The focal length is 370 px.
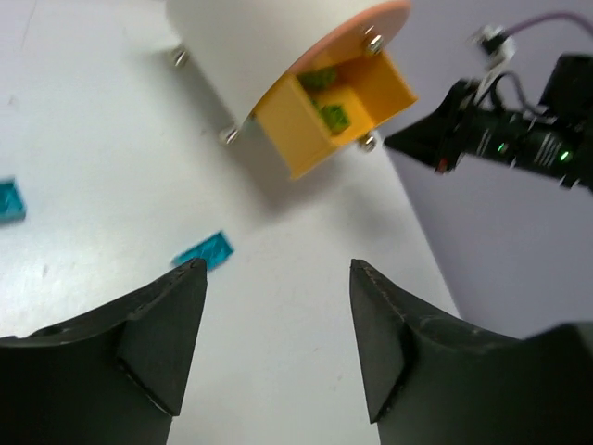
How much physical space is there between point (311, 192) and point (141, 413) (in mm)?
498

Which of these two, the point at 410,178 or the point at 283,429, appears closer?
the point at 283,429

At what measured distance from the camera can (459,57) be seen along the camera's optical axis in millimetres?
650

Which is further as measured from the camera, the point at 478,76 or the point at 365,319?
the point at 478,76

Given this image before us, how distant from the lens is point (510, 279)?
0.667 meters

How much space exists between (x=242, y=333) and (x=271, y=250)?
117 millimetres

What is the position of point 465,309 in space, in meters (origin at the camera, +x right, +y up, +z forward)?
(0.350, -0.165, 0.718)

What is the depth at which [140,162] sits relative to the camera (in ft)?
1.391

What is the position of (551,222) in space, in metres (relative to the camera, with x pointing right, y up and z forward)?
(0.440, 0.007, 0.603)

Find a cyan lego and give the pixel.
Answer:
(202, 251)

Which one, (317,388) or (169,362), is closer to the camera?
(169,362)

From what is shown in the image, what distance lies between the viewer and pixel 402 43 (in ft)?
2.355

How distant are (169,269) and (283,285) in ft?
0.501

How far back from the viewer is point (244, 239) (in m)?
0.471

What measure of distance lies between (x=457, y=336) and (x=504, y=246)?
69.5 cm

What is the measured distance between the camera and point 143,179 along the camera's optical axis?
41.9 centimetres

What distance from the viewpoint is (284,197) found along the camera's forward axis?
53.4 cm

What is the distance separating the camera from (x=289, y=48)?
34.2 centimetres
